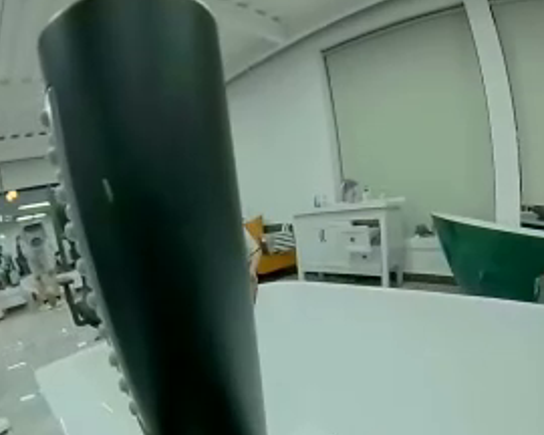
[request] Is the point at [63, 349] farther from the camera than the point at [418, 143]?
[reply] No
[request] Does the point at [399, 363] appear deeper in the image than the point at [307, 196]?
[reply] No
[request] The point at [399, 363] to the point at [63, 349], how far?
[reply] 2.6 metres
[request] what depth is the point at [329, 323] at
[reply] Close to 0.8 metres.
